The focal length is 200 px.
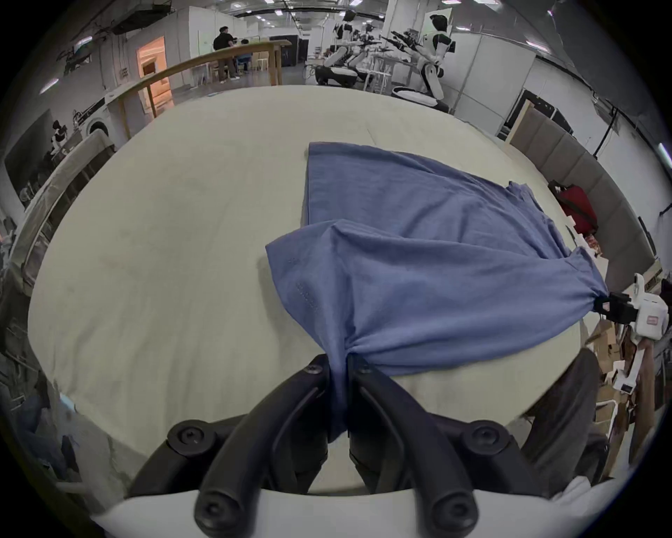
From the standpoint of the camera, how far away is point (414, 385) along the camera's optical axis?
141 mm

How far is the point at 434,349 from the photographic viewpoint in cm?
14.9

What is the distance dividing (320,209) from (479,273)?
18.7 centimetres

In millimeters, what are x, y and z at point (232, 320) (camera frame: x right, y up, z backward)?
(-83, -41, -143)

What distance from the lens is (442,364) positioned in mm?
146

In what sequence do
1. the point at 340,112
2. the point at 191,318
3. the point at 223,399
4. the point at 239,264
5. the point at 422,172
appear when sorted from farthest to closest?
the point at 340,112, the point at 422,172, the point at 239,264, the point at 191,318, the point at 223,399

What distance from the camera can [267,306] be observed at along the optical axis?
0.152 metres

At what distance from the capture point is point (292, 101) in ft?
1.504

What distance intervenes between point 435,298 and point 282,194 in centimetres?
19.7

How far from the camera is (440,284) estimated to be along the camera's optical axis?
171 mm

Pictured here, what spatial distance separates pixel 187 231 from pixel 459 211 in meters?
0.327

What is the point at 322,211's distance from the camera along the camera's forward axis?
0.198 m

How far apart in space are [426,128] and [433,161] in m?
0.311

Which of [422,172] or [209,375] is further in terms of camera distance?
[422,172]

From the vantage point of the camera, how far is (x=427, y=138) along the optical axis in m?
0.398

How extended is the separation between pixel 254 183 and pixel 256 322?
17.5 cm

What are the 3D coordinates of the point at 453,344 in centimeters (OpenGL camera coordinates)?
(10.5, -6.7, -15.1)

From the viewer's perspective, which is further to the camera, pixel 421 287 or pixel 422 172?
pixel 422 172

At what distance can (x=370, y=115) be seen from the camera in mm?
433

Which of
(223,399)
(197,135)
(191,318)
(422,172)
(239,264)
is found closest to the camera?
(223,399)

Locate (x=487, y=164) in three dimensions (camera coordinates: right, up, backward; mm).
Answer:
(424, 295, -404)

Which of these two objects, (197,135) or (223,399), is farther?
(197,135)

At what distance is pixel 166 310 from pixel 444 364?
253 mm
